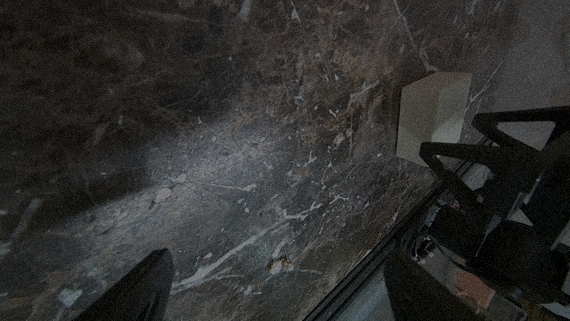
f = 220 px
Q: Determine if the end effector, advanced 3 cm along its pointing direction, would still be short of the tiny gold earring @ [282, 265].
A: Yep.
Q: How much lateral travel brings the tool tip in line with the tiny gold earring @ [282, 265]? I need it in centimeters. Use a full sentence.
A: Compared with the fingertips, the tiny gold earring @ [282, 265] sits off to the side by 0.5 cm to the right.
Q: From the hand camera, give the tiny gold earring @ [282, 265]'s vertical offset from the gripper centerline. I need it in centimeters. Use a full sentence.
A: The gripper's vertical error to the tiny gold earring @ [282, 265], expressed in its own frame, is 10.0 cm down.
